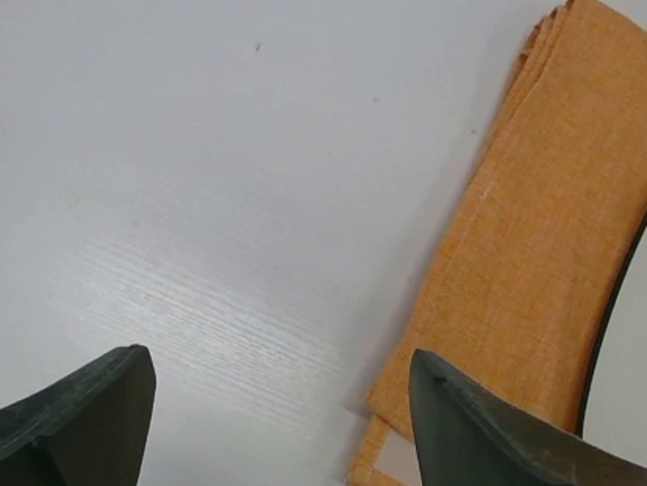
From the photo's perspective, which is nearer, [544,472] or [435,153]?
[544,472]

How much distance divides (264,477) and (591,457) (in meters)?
0.312

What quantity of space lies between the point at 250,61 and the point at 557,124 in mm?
223

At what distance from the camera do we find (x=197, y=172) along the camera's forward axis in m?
0.406

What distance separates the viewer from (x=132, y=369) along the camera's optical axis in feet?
0.416

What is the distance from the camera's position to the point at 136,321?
0.373 meters

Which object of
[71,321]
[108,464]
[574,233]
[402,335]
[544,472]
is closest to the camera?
[544,472]

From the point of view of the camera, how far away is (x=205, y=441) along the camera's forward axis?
361 mm

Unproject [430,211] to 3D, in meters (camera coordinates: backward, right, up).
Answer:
(-0.431, 0.074, 0.021)

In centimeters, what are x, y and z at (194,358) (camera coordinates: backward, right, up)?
(-37.3, -8.0, -7.2)

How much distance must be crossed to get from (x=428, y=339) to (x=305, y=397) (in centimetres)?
8.6

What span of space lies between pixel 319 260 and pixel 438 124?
0.135 metres

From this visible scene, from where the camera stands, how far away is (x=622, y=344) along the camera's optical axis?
0.417 m

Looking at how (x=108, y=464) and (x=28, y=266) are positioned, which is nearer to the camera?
(x=108, y=464)

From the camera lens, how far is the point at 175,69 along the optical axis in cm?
42.3

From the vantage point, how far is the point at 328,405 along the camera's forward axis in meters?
0.382

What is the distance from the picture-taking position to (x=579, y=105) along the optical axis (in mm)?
458

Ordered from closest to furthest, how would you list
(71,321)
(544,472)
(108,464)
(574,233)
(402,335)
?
(544,472)
(108,464)
(71,321)
(402,335)
(574,233)

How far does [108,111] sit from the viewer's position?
0.406 meters

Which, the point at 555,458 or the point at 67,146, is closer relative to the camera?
the point at 555,458

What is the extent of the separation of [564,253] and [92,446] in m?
0.388

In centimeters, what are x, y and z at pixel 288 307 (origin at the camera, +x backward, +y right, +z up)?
(-39.4, -2.3, -4.2)

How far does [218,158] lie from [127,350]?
11.45 inches
